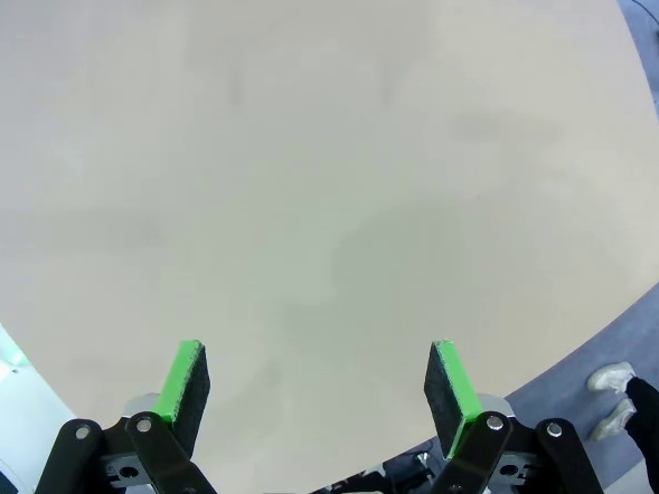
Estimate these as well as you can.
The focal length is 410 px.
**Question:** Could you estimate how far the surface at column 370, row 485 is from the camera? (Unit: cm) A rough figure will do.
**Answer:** 139 cm.

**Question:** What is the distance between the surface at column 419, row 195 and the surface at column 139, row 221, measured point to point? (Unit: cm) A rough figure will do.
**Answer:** 19 cm.

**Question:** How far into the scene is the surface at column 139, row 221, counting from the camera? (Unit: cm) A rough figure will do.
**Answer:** 26 cm.

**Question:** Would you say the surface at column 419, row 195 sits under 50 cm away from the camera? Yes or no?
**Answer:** Yes.

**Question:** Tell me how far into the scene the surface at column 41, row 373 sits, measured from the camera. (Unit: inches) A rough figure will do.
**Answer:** 11 in.

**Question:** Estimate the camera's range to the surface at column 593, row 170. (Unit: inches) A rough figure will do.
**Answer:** 11 in.

